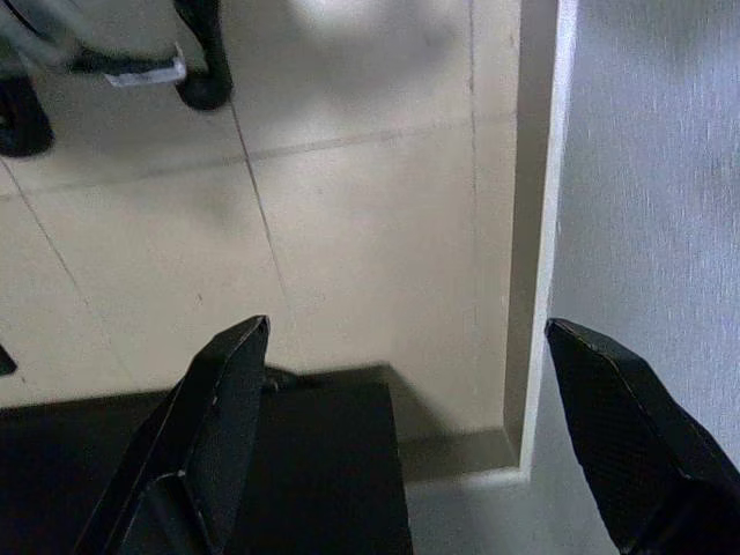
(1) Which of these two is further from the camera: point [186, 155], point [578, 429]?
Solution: point [186, 155]
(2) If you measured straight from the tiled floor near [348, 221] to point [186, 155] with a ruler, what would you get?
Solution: 8.6 inches
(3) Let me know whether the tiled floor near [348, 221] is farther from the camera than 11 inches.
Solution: yes
